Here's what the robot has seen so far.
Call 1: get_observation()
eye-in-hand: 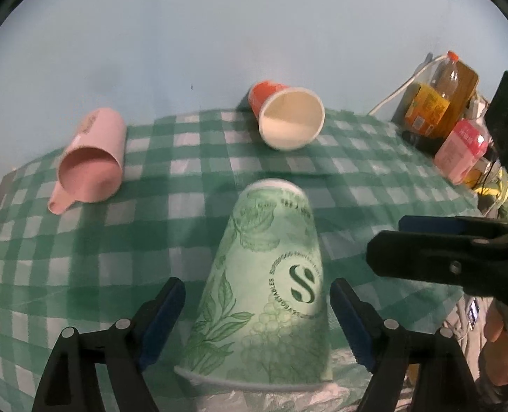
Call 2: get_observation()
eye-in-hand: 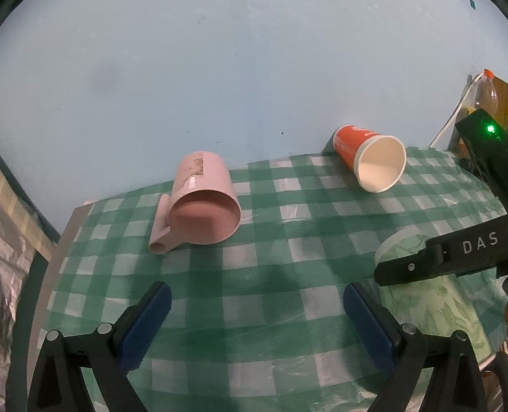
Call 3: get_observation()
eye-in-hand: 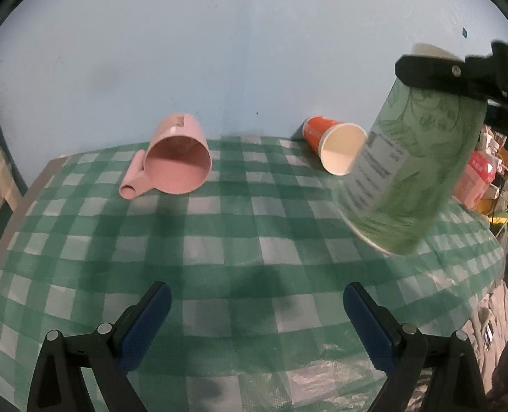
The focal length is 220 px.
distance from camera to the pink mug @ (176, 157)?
27.6 centimetres
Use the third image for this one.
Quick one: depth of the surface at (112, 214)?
19.8 centimetres
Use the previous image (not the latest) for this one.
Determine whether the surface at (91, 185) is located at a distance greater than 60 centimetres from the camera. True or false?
false
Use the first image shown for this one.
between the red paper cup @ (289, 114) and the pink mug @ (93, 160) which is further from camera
the red paper cup
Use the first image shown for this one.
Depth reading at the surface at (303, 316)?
8.0 centimetres
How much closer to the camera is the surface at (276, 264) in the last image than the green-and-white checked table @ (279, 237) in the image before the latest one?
4.5 centimetres
